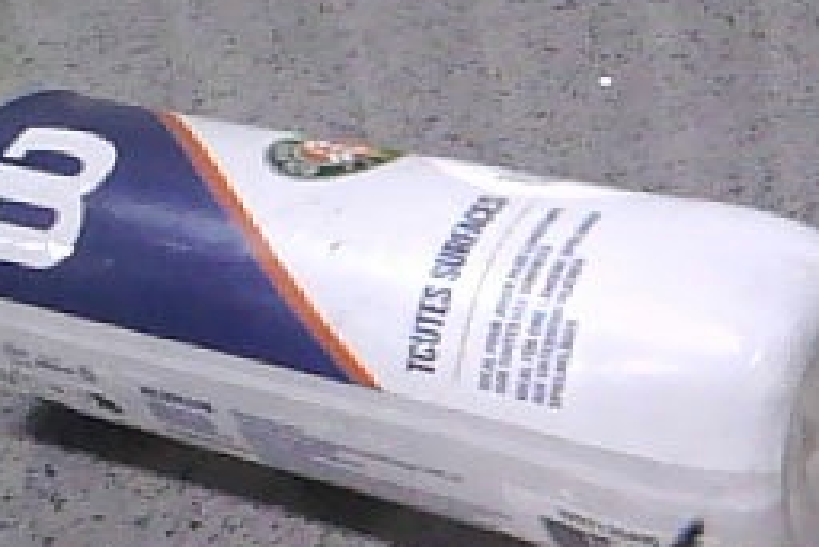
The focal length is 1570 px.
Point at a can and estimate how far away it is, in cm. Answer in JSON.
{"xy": [593, 372], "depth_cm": 28.4}
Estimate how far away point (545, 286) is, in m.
0.290
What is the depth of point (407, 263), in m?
0.301
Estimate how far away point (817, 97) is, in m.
0.462
